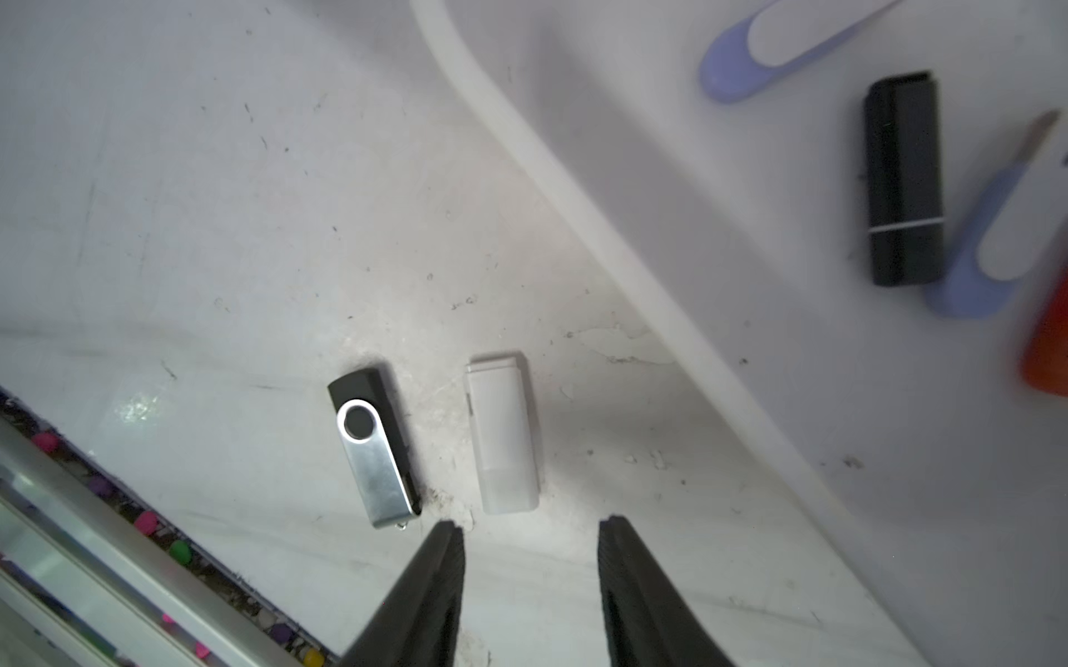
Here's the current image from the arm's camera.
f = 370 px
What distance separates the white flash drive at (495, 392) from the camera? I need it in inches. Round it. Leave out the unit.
5

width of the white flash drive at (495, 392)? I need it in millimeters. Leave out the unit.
20

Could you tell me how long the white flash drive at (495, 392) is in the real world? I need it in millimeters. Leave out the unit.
52

